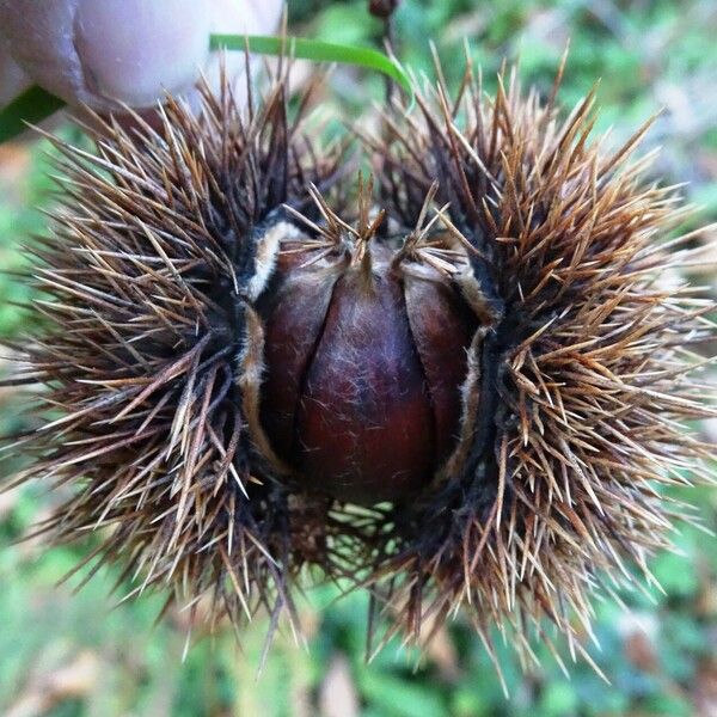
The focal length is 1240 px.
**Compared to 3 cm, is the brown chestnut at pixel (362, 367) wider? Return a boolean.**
false

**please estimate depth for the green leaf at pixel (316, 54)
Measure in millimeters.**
Somewhere near 123 mm.

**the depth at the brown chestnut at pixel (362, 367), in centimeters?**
Looks like 11.6 cm.

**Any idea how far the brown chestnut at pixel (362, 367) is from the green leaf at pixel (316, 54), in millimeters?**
Roughly 32 mm.

